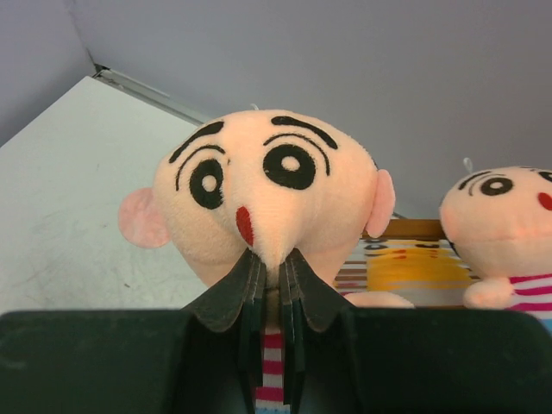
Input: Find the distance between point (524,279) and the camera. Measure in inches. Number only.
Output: 9.7
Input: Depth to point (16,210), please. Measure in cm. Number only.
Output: 60.7
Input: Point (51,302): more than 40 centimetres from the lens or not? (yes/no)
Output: Yes
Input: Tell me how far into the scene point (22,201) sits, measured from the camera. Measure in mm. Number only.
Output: 616
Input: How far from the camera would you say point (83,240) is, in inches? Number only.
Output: 23.3
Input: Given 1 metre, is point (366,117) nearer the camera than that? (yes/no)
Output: Yes
